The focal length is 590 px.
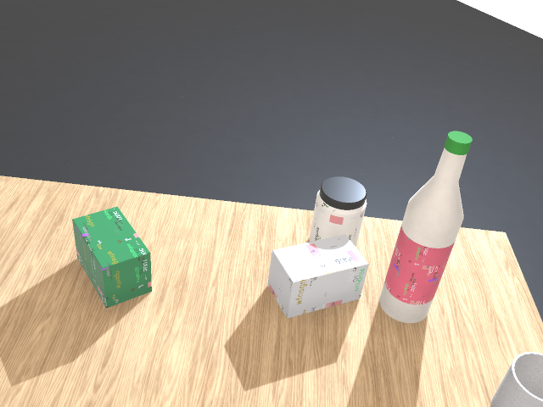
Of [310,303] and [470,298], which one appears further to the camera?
[470,298]

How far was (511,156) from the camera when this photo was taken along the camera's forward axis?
2715 millimetres

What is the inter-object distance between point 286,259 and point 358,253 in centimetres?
11.2

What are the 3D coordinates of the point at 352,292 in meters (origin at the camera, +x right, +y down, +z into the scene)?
(0.123, 0.136, 0.895)

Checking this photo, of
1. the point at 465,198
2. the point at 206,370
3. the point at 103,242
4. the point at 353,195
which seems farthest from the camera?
the point at 465,198

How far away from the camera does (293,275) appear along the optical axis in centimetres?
83.4

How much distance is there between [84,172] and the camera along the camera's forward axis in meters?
2.286

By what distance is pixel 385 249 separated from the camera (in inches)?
39.93

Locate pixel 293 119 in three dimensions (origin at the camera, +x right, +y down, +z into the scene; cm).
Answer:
(10.2, -39.5, 278.7)

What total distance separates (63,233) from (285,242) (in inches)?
14.47

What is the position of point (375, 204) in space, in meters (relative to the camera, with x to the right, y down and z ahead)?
(0.407, 0.005, 2.306)

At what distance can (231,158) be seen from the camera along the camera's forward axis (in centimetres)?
246.5

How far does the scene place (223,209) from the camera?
1.060 m

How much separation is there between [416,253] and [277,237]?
0.277m

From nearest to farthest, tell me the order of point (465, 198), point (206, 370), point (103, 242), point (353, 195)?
point (206, 370), point (103, 242), point (353, 195), point (465, 198)

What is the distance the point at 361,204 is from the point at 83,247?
1.404 ft

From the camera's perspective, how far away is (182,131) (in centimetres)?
260.1

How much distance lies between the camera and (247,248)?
0.981m

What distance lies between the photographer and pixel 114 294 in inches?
33.14

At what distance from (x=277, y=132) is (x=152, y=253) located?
5.866ft

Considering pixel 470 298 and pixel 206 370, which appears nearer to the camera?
pixel 206 370

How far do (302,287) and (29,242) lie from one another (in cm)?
44.7
